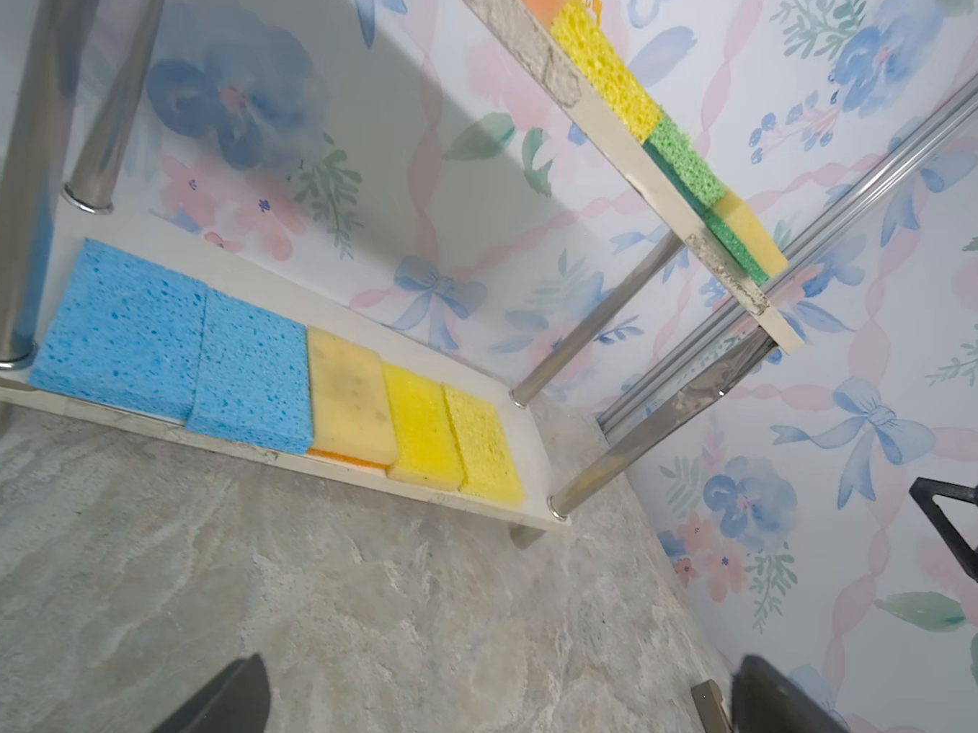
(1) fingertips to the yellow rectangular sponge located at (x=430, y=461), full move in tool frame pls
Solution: 5.4 cm to the left / 13.7 cm down / 28.8 cm forward
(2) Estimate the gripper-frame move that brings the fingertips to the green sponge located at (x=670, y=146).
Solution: 9.9 cm to the right / 8.8 cm up / 23.6 cm forward
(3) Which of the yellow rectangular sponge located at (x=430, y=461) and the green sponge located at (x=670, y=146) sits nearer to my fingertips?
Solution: the green sponge
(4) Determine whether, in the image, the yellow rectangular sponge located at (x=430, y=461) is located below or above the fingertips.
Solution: above
